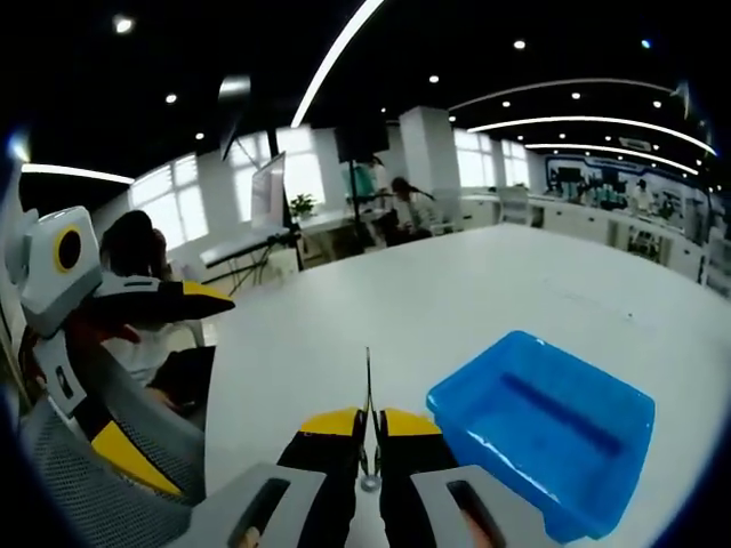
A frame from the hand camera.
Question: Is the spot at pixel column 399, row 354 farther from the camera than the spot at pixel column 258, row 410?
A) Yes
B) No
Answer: A

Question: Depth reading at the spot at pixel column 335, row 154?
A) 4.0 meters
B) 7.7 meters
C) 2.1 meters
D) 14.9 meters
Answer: A

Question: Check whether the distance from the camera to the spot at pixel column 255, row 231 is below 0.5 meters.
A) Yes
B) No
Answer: B

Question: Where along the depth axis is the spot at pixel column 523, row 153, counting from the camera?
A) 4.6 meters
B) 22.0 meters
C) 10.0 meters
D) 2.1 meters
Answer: A

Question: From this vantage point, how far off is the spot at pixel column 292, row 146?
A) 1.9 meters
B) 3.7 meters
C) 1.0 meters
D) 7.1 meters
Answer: B

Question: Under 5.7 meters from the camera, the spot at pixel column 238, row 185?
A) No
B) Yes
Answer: B

